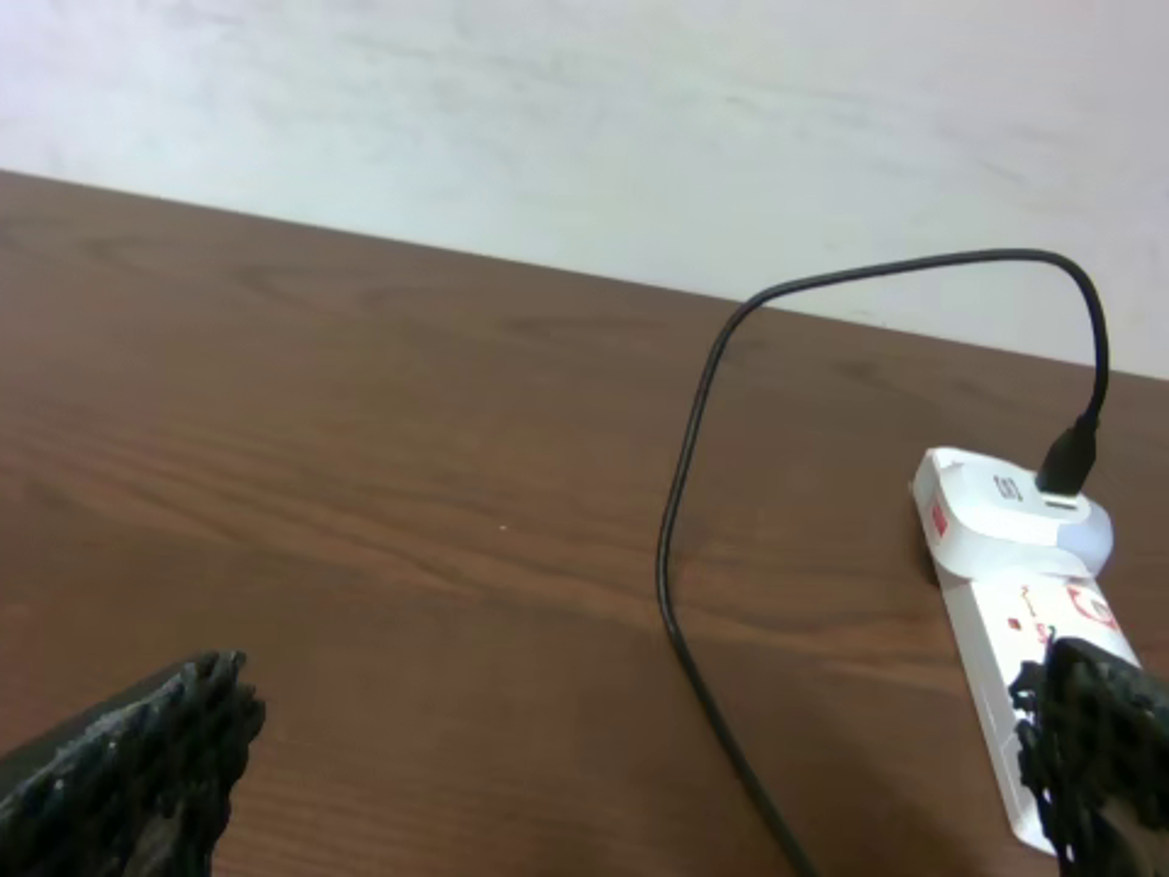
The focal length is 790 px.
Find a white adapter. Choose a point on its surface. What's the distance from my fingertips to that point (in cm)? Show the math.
Where the fingertips would meet: at (619, 724), depth ≈ 9.5 cm
White adapter: at (1021, 539), depth ≈ 31.8 cm
Forward = object depth - fingertip depth = 31.8 - 9.5 = 22.3 cm
Right of the fingertips ≈ 16.2 cm
Down from the fingertips ≈ 0.8 cm
Distance = √(forward² + right² + down²) = √(22.3² + 16.2² + 0.8²) = 27.6 cm
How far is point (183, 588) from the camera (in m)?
0.30
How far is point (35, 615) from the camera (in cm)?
28.6
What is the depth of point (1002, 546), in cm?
31.9
